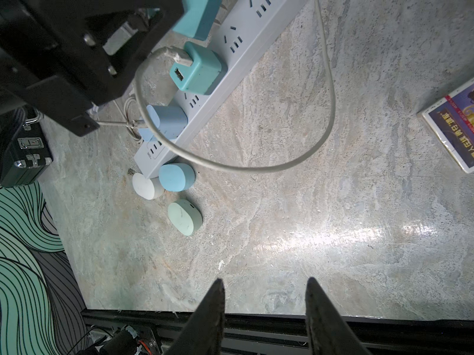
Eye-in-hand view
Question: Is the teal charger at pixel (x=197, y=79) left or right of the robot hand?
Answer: left

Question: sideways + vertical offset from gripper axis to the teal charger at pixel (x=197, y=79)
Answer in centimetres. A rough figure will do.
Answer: left: 7 centimetres; up: 8 centimetres

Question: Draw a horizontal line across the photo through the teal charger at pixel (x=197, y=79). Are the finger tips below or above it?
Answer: below

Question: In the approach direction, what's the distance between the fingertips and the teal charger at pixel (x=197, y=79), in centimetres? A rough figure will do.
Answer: about 17 centimetres

